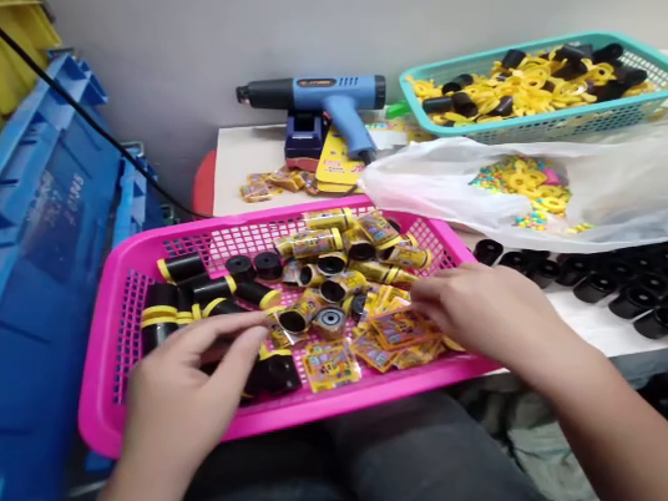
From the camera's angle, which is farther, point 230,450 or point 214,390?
point 230,450

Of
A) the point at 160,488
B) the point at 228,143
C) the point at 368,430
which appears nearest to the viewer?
the point at 160,488

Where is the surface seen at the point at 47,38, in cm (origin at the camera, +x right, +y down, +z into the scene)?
(-34.7, -34.0, 43.5)

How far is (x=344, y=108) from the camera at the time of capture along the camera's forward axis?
1.955ft

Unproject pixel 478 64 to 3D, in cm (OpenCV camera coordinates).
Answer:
(23.9, -41.0, 60.0)

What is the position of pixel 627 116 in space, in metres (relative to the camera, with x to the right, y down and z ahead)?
(0.410, -0.249, 0.516)

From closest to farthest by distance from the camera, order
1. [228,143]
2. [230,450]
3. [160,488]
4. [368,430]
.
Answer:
[160,488]
[368,430]
[230,450]
[228,143]

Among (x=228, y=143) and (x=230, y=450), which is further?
(x=228, y=143)

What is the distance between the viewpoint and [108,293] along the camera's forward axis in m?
0.379

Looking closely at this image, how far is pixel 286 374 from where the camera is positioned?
368 mm

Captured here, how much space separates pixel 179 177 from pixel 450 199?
57.3 cm

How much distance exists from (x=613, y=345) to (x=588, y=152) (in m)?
0.292

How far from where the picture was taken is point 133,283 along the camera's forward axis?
0.411m

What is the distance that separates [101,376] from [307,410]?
16.6 cm

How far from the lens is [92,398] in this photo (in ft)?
1.034

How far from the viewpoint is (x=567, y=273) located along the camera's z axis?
1.504 ft

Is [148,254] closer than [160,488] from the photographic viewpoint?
No

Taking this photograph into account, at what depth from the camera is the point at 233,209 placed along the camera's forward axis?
568 mm

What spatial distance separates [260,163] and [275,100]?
0.143 meters

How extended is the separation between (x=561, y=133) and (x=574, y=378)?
468mm

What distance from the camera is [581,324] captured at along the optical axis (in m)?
0.445

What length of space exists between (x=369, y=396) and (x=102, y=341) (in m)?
0.229

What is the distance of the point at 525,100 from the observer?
500 millimetres
